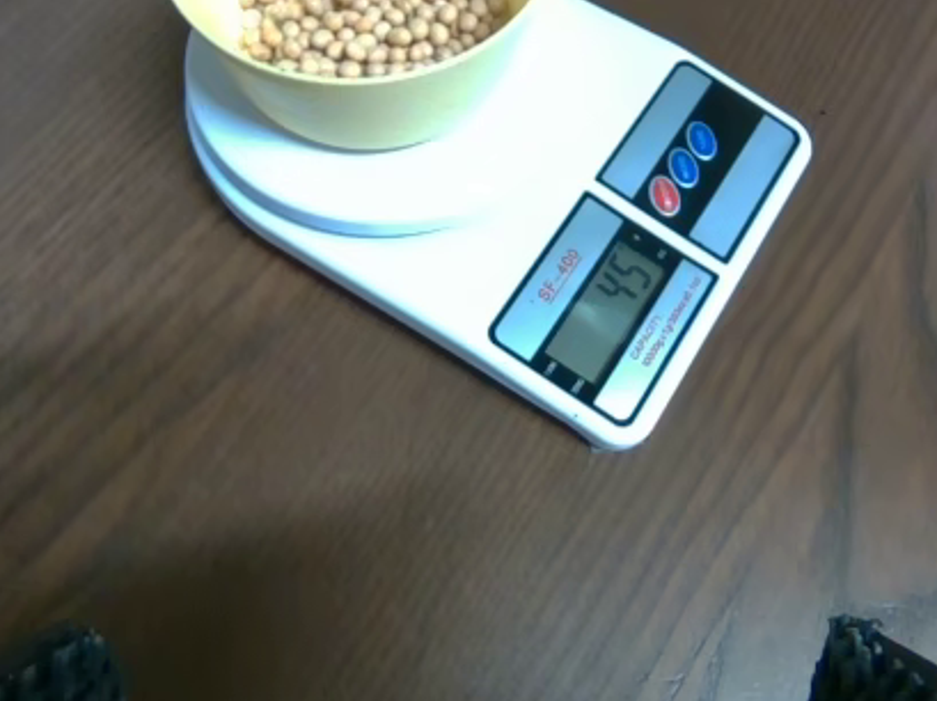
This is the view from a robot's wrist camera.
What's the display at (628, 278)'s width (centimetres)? 2.0cm
